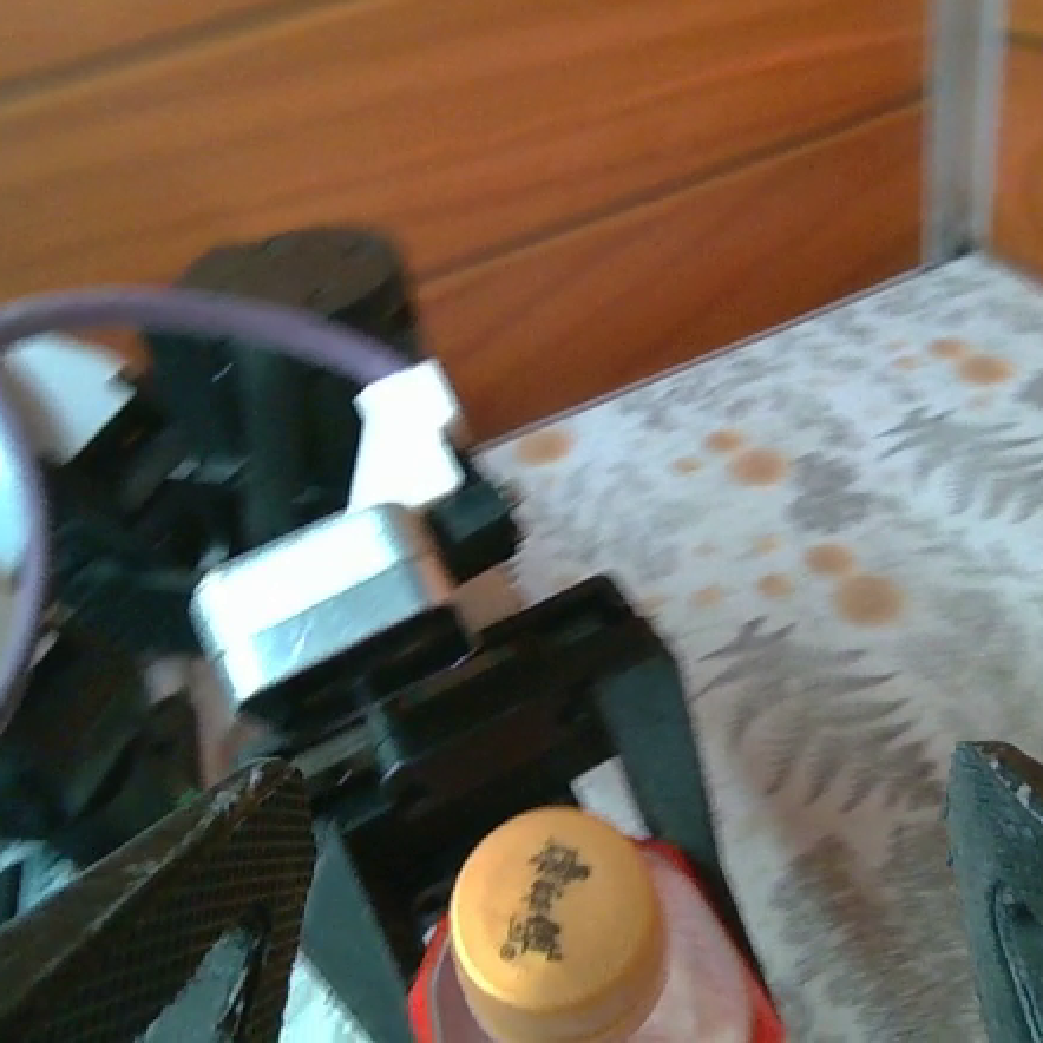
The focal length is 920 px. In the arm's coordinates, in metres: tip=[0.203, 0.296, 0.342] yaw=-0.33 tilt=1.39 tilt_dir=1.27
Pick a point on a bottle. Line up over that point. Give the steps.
Bottle: pixel (584, 935)
Where the gripper would land: (680, 976)
Gap right in the image: about -0.013 m
Gap up in the image: about 0.004 m
Image right, in the arm's axes = (cos(yaw), sin(yaw)) = (cos(-0.33), sin(-0.33)) = (0.946, -0.324)
Image up, in the arm's axes = (-sin(yaw), cos(yaw)) = (0.324, 0.946)
Move = gap right * image right + gap up * image up = -0.013 * (0.946, -0.324) + 0.004 * (0.324, 0.946) = (-0.011, 0.008) m
Target = tip + move = (0.203, 0.296) + (-0.011, 0.008) = (0.192, 0.304) m
Length of the move = sqrt((-0.011)^2 + 0.008^2) = 0.014 m
Lined up to begin with (within 0.02 m)? 0.014 < 0.02, so yes
